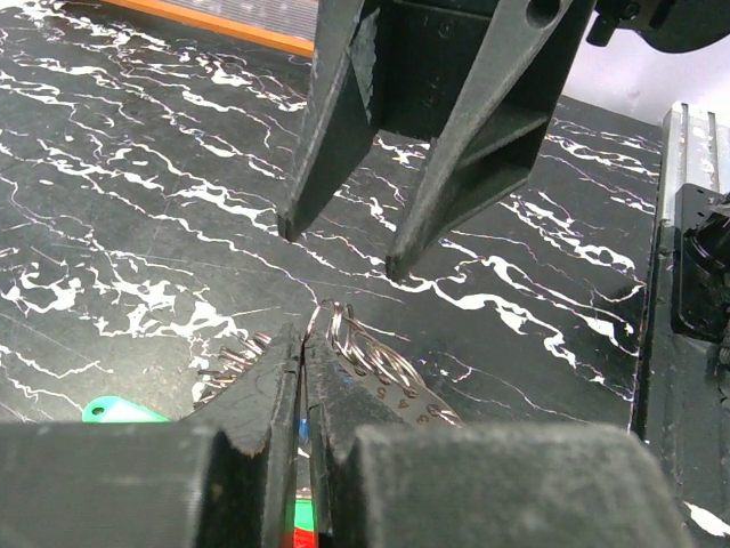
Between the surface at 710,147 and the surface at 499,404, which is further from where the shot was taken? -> Depth comparison of the surface at 499,404 and the surface at 710,147: the farther is the surface at 710,147.
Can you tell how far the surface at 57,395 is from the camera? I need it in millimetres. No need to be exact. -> From where the picture was taken, the surface at 57,395 is about 232 millimetres away.
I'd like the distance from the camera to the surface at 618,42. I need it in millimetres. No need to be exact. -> The scene depth at the surface at 618,42 is 607 millimetres.
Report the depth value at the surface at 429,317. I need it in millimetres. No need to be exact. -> The scene depth at the surface at 429,317 is 319 millimetres.
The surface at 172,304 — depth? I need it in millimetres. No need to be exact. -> The surface at 172,304 has a depth from the camera of 285 millimetres.
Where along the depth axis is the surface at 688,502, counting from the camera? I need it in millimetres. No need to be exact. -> The surface at 688,502 lies at roughly 270 millimetres from the camera.
